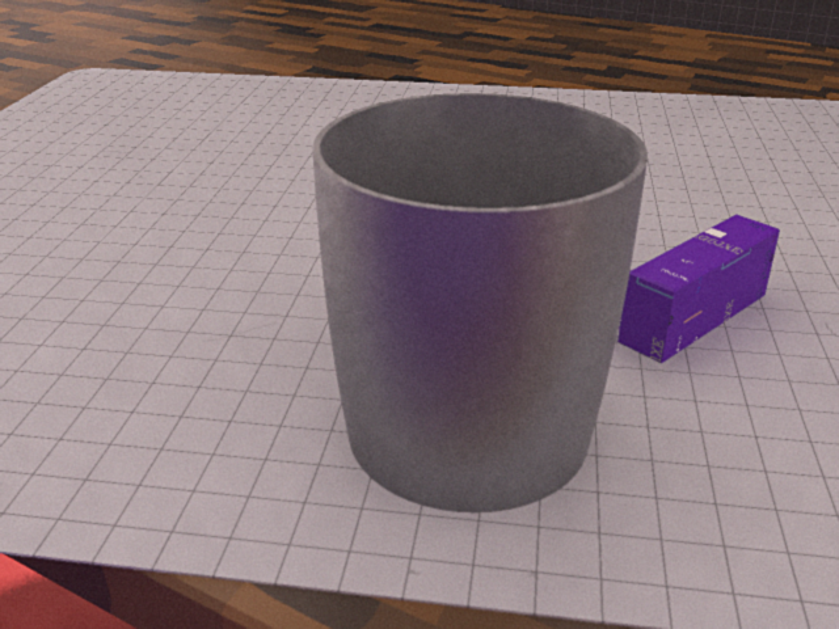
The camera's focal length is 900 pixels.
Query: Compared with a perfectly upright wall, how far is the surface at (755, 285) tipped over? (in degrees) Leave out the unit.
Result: 0
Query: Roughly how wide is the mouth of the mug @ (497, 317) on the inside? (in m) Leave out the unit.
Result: 0.080
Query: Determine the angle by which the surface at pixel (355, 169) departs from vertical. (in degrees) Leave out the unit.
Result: 1
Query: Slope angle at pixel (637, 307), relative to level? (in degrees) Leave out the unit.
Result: 90
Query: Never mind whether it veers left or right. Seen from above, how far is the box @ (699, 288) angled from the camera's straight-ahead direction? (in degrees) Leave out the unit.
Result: 47
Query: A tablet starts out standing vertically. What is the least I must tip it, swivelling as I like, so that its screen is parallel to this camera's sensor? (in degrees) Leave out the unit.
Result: 31
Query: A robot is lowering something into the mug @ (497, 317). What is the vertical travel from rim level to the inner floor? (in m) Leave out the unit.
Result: 0.087
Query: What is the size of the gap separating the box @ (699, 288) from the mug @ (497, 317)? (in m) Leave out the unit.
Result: 0.033
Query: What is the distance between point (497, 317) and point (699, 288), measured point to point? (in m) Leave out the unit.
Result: 0.123
